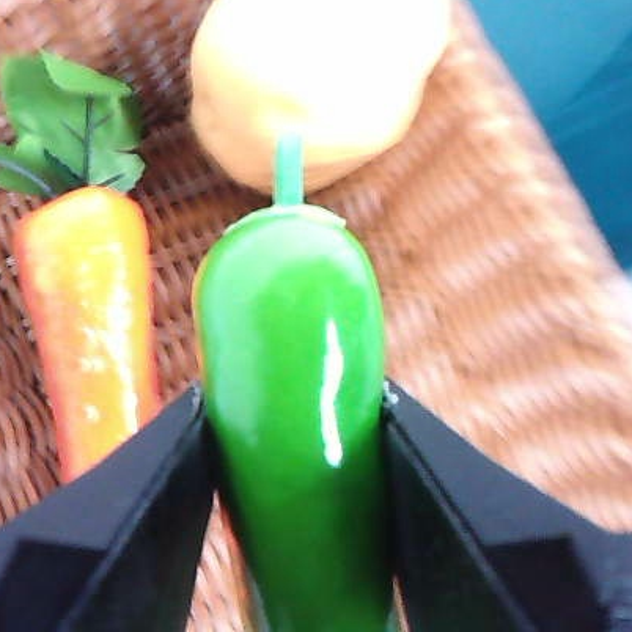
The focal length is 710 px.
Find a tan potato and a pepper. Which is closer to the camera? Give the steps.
Tan potato: pixel (323, 43), depth: about 19.1 cm
Pepper: pixel (294, 398), depth: about 10.0 cm
Compare the depths: 10.0 < 19.1
Closer: pepper
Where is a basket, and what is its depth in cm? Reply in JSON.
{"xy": [535, 351], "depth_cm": 21.4}
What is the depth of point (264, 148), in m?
0.21
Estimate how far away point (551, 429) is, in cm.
21.6
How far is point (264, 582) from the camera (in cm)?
10.7
